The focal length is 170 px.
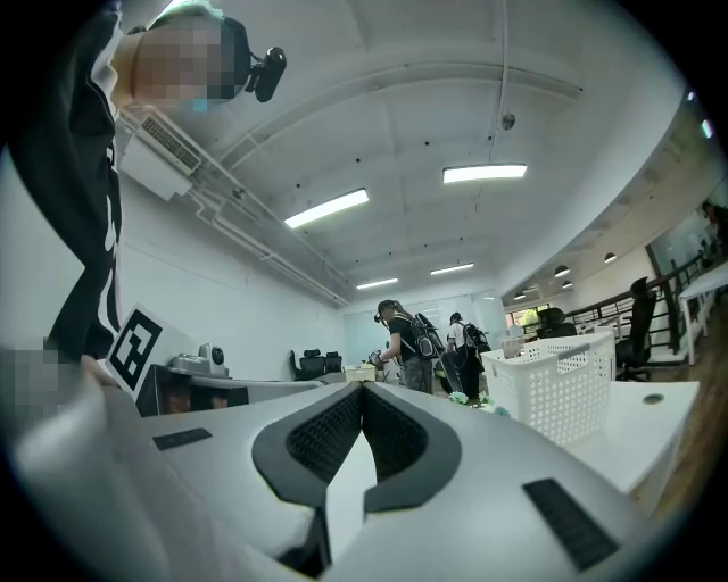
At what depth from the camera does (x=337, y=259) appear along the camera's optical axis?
505.6 centimetres

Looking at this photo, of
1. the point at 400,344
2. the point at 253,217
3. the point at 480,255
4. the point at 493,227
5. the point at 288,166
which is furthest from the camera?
the point at 480,255

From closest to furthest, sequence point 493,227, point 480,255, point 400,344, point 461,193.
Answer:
point 400,344
point 461,193
point 493,227
point 480,255

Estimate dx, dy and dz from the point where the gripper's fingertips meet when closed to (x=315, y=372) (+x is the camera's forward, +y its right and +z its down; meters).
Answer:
(3.054, -0.966, 1.476)

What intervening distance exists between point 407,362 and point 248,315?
270.9cm

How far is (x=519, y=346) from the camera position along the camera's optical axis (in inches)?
113.13

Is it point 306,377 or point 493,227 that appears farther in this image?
point 493,227

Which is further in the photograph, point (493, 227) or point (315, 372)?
point (493, 227)

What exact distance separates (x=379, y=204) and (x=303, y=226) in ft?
5.584

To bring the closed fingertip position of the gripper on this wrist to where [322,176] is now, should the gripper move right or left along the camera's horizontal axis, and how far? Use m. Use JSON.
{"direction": "left", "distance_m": 0.675}

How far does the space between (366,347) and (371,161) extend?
503.7 cm

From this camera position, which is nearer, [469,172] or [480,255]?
[469,172]

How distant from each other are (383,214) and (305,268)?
2325mm

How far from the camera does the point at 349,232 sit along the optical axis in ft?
12.811

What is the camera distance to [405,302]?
18.372 feet

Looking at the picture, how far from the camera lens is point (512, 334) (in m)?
3.190

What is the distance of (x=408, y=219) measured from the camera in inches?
143.63

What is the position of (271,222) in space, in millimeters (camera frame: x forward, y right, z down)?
(2806, -1733, -1357)

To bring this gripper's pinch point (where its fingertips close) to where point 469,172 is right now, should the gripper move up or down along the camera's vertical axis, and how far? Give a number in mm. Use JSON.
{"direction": "up", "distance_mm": 1517}

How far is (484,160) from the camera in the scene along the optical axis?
82.99 inches

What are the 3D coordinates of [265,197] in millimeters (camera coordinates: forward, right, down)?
(2528, -1746, -1730)

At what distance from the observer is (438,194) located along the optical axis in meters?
2.951

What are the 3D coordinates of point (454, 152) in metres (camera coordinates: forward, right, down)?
(2.054, 1.412, -2.250)

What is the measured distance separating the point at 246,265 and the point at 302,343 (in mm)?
2169

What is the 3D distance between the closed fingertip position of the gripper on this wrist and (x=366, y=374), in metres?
1.338

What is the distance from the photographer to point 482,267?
5162 mm

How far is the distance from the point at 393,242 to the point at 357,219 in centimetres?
133.4
